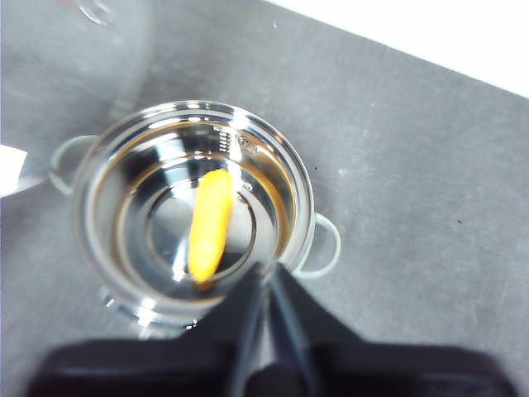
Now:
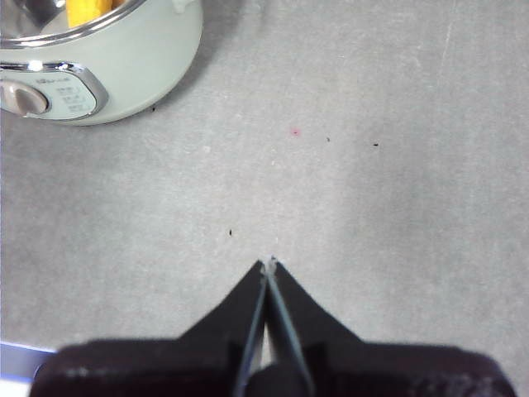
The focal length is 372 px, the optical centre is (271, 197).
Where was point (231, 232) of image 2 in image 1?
out of view
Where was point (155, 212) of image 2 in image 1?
out of view
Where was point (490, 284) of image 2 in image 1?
out of view
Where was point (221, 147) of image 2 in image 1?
hidden
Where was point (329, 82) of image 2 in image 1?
[395, 320]
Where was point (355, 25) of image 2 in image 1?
[425, 265]
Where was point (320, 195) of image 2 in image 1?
out of view
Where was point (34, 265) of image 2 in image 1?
out of view
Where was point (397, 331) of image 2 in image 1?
out of view
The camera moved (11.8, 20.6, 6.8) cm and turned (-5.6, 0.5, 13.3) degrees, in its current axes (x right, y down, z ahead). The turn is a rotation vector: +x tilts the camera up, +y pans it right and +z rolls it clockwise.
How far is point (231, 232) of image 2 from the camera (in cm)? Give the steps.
Match in image 1: out of view, so can't triangulate
Depth ≈ 37.8 cm
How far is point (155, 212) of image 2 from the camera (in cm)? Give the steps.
Match in image 1: out of view, so can't triangulate
Depth ≈ 37.8 cm
